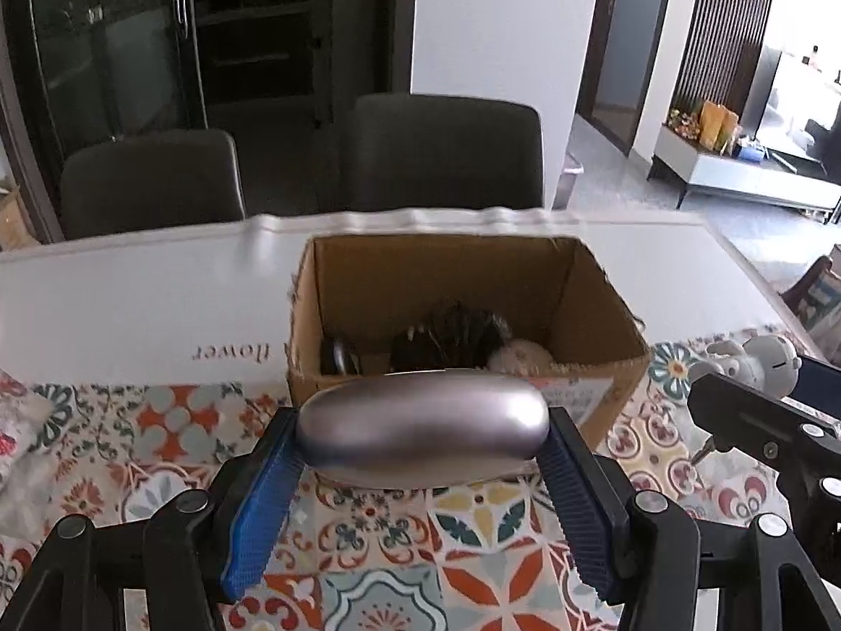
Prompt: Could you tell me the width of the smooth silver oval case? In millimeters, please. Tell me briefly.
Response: The real width of the smooth silver oval case is roughly 28 mm.

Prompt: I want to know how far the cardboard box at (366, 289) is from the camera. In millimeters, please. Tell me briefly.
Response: The cardboard box at (366, 289) is at a depth of 384 mm.

